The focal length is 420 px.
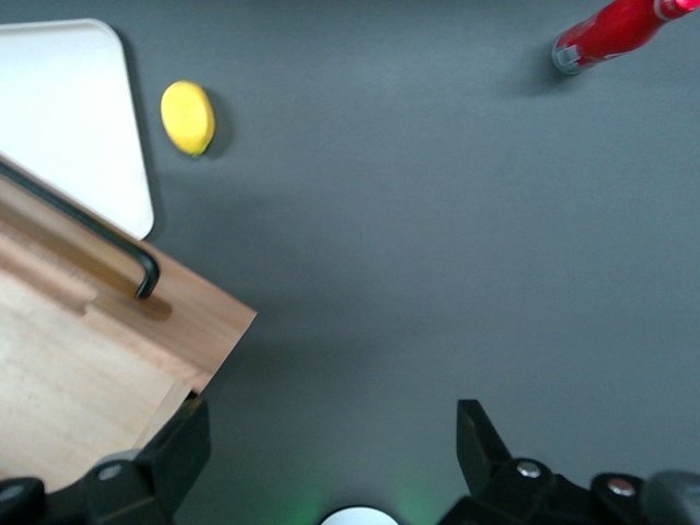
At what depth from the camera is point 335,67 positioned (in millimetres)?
522

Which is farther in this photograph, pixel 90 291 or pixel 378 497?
pixel 378 497

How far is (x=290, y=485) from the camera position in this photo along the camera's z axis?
663mm

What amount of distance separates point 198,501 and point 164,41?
671 millimetres

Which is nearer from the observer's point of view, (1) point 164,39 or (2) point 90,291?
(2) point 90,291

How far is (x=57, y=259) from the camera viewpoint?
0.726 feet

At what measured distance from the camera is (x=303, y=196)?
55.7 centimetres

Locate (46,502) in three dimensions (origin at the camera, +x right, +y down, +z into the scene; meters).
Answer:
(-0.069, 0.054, 0.094)

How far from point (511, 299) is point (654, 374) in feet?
0.857

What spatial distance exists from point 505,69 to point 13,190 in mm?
521

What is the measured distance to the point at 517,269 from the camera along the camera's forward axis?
0.587 m

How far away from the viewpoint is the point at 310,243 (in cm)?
57.2

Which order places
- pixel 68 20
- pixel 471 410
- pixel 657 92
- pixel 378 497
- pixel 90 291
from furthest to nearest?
pixel 378 497 → pixel 657 92 → pixel 68 20 → pixel 90 291 → pixel 471 410

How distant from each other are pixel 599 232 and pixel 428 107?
29.3 cm

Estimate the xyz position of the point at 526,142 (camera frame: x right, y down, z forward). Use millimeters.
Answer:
(224, -157, 547)

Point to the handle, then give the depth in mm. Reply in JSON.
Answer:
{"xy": [80, 217], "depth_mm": 235}

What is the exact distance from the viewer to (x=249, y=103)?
529mm

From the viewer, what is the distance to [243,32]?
51.0cm
